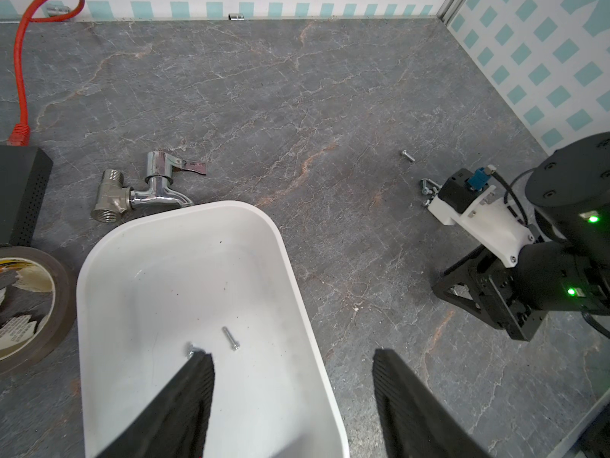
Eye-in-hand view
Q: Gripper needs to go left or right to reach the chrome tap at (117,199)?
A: Left
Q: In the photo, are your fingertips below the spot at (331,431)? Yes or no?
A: No
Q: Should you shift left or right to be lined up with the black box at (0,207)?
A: Left
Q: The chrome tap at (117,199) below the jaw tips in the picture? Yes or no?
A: No
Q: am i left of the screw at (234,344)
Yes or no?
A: No
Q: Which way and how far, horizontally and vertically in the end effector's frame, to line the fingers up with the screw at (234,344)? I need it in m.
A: Left 0.054 m / down 0.125 m
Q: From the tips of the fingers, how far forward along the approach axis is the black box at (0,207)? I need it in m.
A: 0.152 m
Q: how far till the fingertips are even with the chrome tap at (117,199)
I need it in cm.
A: 18.2 cm
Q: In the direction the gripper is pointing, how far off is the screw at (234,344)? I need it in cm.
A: 11.0 cm
